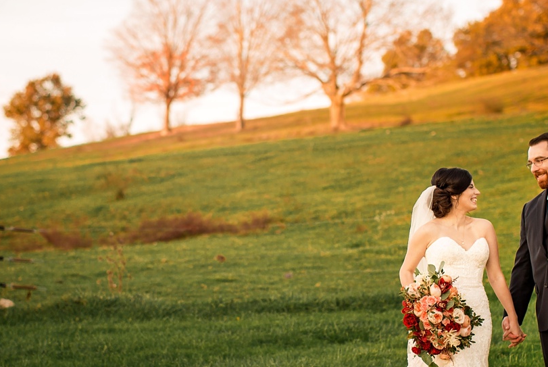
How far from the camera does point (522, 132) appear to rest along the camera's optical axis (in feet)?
108

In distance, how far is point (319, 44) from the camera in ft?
139

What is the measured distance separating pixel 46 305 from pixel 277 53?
32.3m

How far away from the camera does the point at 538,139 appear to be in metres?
5.39

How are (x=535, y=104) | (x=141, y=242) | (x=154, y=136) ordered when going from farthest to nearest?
1. (x=154, y=136)
2. (x=535, y=104)
3. (x=141, y=242)

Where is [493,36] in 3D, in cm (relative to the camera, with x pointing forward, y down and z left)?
(3720, -755, -1127)

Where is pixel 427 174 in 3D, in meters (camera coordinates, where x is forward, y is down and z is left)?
(29.33, -0.38, -6.20)

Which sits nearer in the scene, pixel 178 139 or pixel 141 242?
pixel 141 242

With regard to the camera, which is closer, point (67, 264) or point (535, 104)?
point (67, 264)

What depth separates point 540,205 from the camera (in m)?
5.50

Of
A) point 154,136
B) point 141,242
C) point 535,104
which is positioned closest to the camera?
point 141,242

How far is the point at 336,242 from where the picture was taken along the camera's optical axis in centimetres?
2140

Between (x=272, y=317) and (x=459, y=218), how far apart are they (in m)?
6.88

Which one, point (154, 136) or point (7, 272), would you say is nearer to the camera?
point (7, 272)

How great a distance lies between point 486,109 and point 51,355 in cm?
3528

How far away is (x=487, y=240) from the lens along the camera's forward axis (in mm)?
5577

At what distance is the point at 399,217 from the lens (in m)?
24.3

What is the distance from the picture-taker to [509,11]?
3896 cm

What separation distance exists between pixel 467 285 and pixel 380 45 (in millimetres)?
37905

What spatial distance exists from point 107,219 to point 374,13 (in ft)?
72.5

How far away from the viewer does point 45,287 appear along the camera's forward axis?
16.8 m

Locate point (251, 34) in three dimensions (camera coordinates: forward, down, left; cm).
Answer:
(4749, -968, 144)

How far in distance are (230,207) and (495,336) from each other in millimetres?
18174
